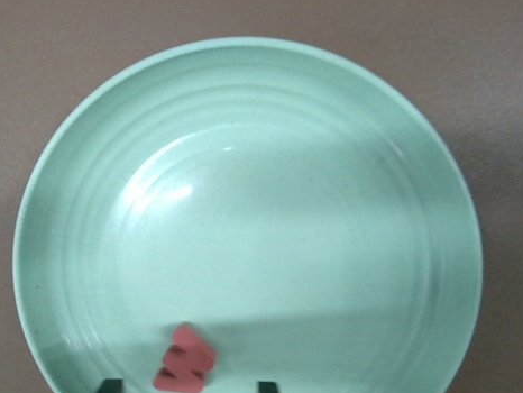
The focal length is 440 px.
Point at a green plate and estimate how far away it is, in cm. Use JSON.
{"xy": [326, 201], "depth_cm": 19.6}
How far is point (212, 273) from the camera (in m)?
0.208
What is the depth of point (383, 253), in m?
0.195
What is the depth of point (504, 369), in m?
0.208
